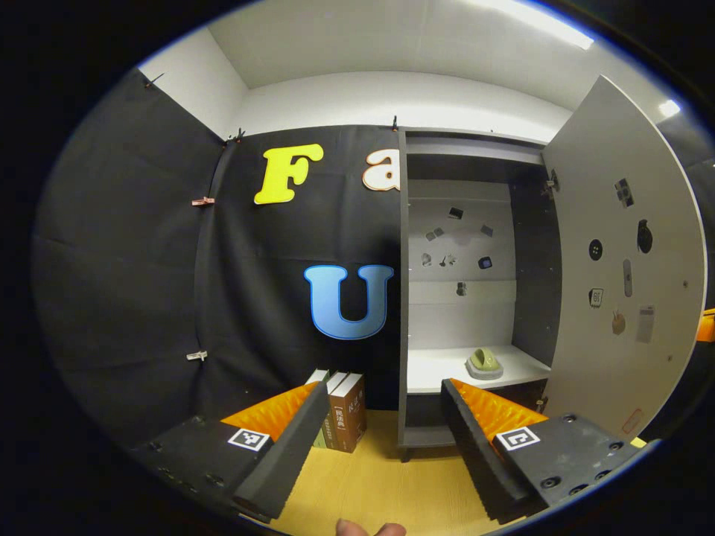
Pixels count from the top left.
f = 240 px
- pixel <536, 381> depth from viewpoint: 397 millimeters
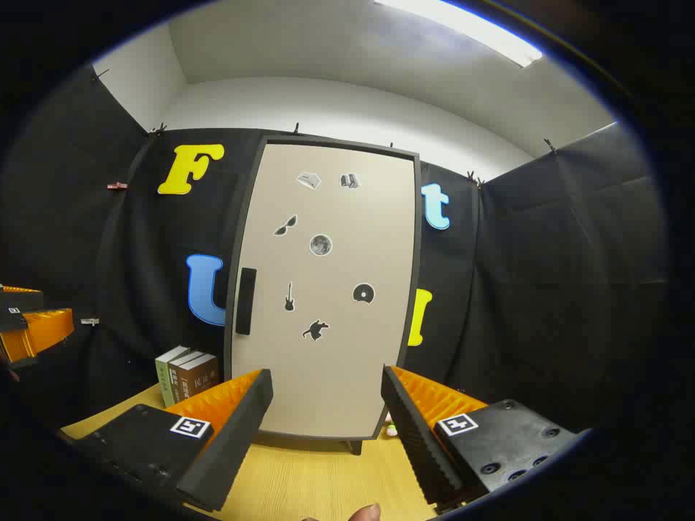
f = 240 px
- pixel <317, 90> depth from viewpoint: 1179 millimeters
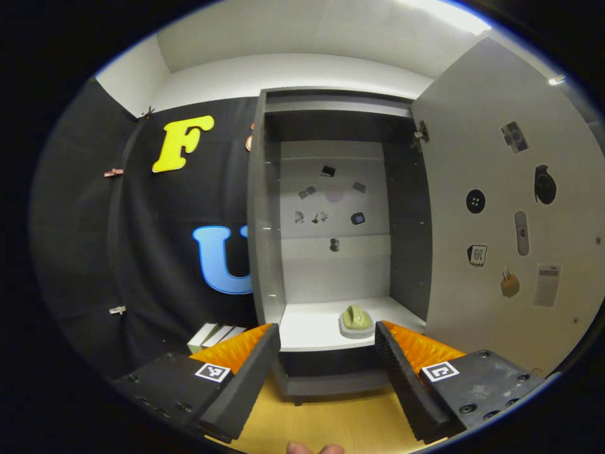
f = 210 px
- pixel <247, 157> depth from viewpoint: 790 millimeters
